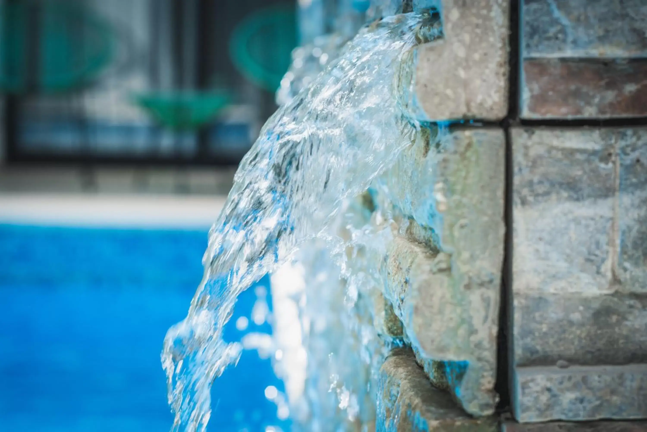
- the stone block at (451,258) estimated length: 19 cm
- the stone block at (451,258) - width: 8 cm
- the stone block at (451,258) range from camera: 76 cm
